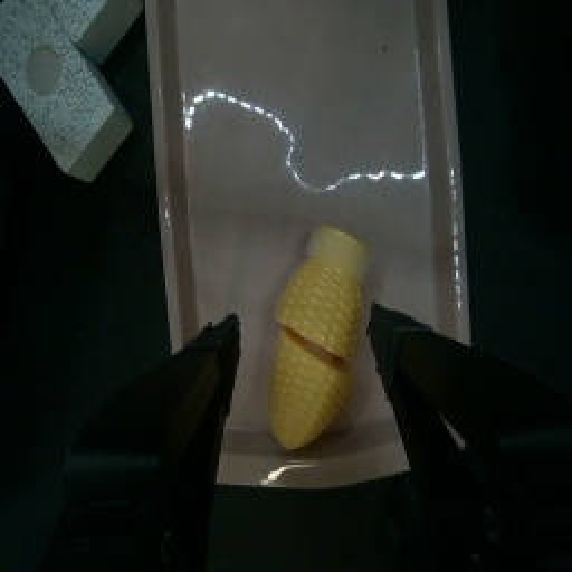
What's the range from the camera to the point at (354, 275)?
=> 15.3 centimeters
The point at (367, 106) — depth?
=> 17.4 centimeters
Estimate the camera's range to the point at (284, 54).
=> 17.7 centimeters
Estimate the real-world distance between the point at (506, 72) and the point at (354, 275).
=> 11.1 centimeters
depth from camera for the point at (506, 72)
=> 17.1 centimeters
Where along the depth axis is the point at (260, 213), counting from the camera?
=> 17.9 centimeters
